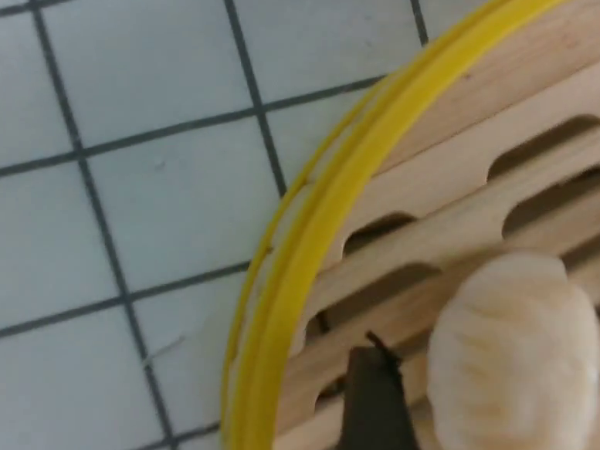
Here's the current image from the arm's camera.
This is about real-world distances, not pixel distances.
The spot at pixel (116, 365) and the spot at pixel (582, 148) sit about 12.9 centimetres from each other.
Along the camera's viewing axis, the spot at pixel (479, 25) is 12.5 centimetres out.
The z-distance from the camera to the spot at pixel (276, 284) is 12.5 centimetres.
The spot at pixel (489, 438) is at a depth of 16.2 centimetres.
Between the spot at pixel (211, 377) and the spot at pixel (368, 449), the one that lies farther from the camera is the spot at pixel (211, 377).
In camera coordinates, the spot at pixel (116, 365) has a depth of 18.2 centimetres.
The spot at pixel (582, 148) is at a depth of 17.1 centimetres.
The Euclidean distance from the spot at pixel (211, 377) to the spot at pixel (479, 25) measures 11.2 centimetres.
